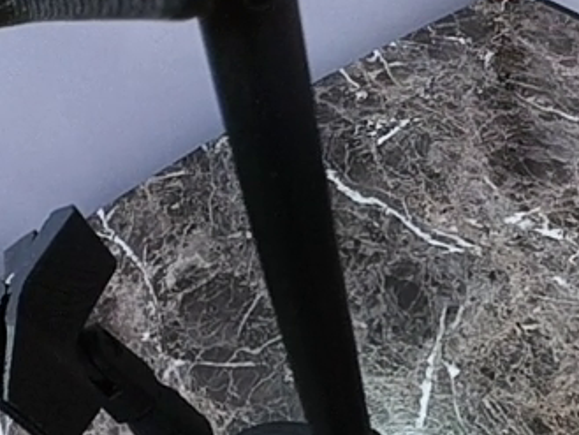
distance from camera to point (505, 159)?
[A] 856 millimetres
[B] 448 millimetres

B

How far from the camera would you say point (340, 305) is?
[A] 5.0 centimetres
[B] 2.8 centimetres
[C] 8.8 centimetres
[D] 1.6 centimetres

C

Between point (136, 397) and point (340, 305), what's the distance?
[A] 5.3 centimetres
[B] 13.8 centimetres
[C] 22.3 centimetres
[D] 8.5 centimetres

B

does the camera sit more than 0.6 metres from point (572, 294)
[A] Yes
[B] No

B

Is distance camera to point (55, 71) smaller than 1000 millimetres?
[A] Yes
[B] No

A

